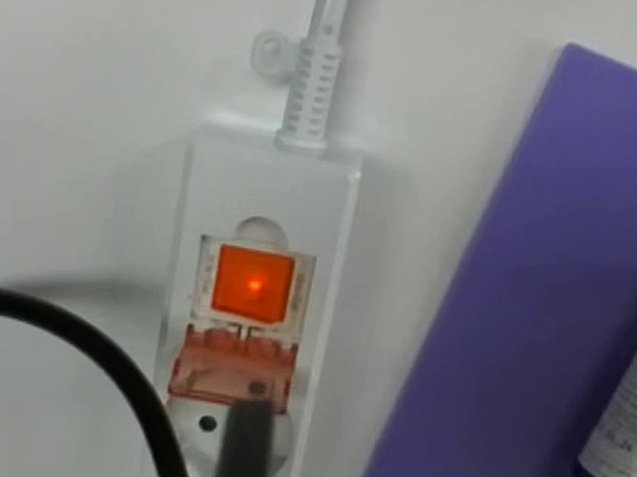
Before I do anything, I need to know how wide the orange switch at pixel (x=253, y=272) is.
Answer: Approximately 0.022 m.
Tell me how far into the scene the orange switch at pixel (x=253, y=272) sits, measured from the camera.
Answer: Approximately 0.278 m.
